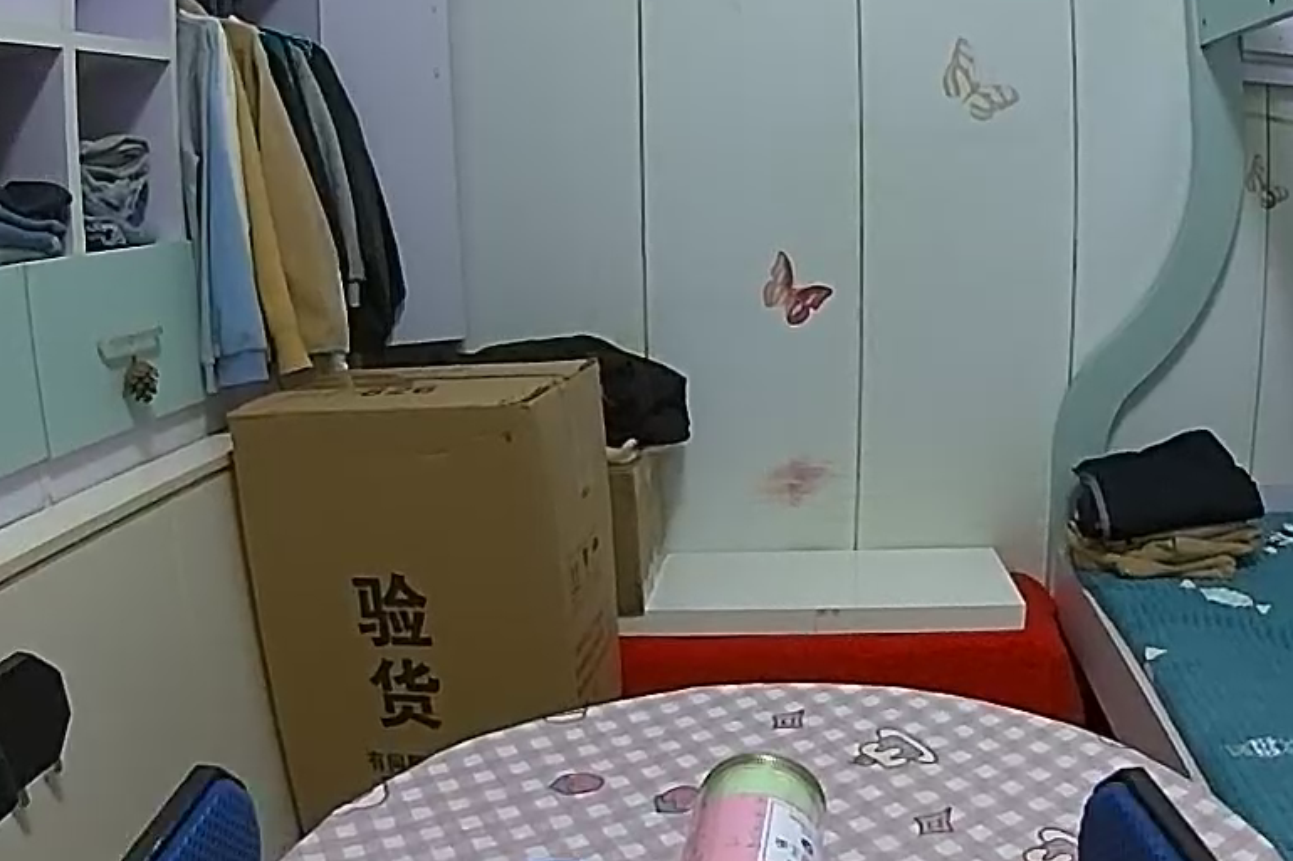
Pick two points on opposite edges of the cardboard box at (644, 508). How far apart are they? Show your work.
Actual span ~ 26.9 cm
Edge pixels: (644, 447), (644, 610)
Span in pixels = 610 - 447 = 163 px
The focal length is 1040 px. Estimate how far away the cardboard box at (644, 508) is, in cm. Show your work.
Depth = focal length * actual span / span in pixels = 1040 * 26.9 / 163 = 171.6 cm
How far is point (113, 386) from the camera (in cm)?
119.8
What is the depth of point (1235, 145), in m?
1.622
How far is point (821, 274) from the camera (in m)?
1.829
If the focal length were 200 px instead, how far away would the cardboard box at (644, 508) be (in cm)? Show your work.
Depth = focal length * actual span / span in pixels = 200 * 26.9 / 163 = 33.0 cm
